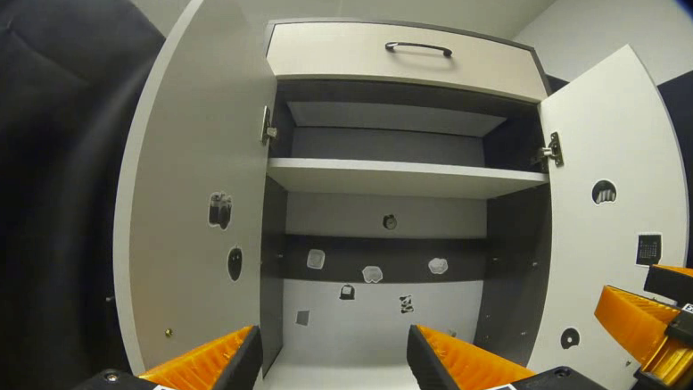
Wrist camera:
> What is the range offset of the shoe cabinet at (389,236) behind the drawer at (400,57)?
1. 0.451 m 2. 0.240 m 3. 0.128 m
2
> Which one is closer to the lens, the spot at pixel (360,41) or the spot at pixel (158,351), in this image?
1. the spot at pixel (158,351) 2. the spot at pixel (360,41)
1
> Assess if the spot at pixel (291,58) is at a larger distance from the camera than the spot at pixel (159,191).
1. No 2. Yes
2
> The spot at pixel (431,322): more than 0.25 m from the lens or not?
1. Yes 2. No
1
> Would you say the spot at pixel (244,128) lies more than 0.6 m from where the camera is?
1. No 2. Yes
1
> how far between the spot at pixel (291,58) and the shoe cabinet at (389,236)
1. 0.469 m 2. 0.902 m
1
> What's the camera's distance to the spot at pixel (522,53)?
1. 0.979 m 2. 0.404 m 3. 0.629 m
2
